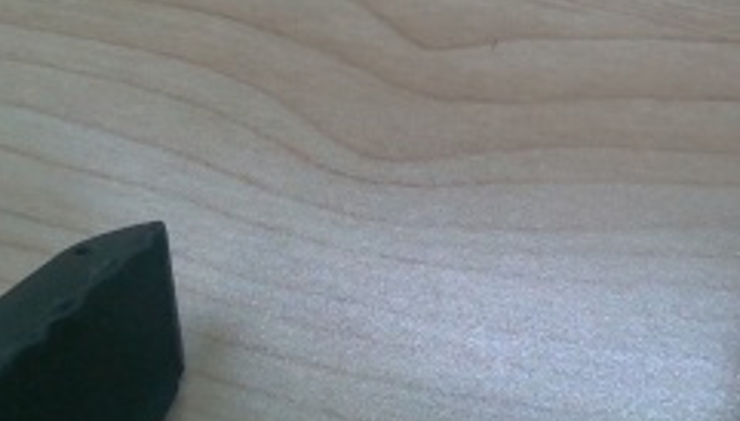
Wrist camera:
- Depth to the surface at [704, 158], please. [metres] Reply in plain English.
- 0.107m.
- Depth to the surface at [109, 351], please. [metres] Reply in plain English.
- 0.072m.
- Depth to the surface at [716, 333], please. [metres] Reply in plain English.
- 0.095m.
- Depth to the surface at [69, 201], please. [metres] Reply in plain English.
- 0.116m.
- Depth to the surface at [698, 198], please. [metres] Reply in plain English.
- 0.104m.
